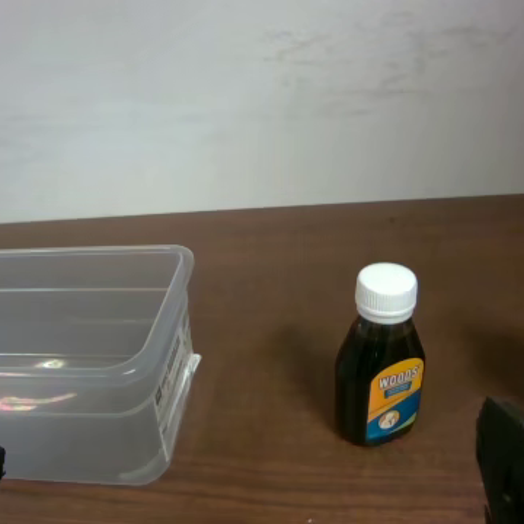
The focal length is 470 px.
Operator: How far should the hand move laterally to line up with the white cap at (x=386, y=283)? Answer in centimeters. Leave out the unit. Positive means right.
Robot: 8.9
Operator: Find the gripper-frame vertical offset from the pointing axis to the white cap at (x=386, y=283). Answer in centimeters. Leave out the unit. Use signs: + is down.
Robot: 4.0
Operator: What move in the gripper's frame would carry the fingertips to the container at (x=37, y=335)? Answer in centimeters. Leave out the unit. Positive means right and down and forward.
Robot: -14.7, 14.8, 25.7
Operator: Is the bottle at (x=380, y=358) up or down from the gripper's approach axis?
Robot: down
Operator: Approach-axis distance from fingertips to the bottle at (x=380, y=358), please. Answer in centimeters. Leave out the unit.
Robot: 13.8
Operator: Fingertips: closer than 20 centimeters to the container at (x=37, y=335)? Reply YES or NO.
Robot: NO
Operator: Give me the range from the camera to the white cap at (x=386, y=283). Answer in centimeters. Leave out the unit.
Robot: 24.3
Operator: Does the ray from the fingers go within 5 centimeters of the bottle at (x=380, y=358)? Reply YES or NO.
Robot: NO
